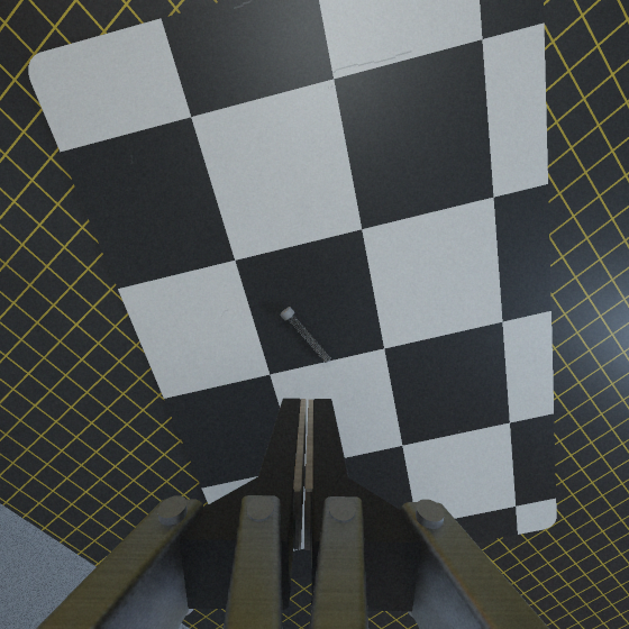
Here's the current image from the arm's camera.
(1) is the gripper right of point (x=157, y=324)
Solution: Yes
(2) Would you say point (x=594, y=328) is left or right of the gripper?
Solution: right
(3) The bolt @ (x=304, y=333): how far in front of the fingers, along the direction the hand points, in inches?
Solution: 2.3
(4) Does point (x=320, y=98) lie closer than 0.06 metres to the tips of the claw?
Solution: No
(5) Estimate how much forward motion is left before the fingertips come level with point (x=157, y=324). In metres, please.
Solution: 0.060
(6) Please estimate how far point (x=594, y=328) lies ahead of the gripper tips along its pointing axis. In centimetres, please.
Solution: 6.7
